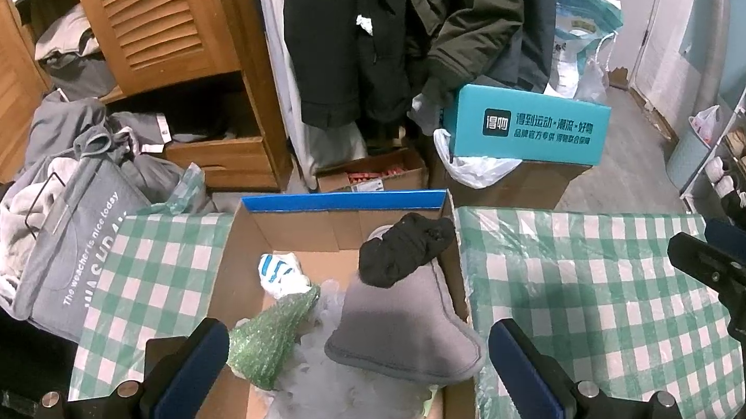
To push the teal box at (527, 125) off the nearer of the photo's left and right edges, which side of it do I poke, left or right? left
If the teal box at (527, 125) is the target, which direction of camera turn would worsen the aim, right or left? left
